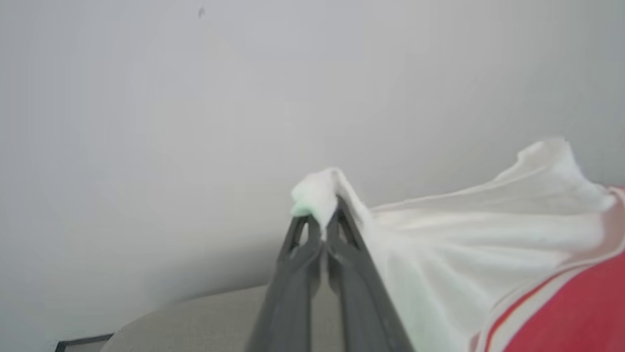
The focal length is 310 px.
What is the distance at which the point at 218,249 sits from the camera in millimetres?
522

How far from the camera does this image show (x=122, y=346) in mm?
406

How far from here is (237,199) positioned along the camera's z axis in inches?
17.61

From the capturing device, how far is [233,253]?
1.752 ft
